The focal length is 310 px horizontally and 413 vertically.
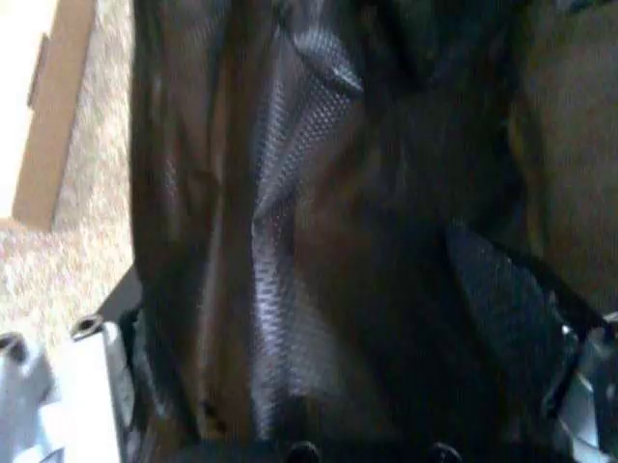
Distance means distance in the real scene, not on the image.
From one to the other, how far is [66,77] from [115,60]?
0.165 feet

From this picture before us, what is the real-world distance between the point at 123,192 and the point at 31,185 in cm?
6.9

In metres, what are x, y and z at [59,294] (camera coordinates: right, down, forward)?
(-0.224, 0.042, 0.279)

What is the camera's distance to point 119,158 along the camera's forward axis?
1.012ft

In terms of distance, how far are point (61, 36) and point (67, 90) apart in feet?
0.11

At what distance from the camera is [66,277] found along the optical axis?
28.3 cm

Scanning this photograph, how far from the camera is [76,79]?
0.30 metres

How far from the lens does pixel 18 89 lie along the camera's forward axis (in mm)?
243

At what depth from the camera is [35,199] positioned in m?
0.26

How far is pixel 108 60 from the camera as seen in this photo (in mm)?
316

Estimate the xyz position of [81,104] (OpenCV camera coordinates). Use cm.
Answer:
(-22.2, -9.4, 30.5)

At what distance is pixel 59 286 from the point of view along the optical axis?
0.28m

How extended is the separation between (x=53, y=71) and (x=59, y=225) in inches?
3.98

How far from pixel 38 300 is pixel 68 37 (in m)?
0.18

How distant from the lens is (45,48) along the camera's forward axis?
255 mm

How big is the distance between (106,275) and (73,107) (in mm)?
126

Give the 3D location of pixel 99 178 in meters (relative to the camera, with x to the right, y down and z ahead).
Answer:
(-0.201, -0.039, 0.301)

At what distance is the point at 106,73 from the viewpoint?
31.4 cm
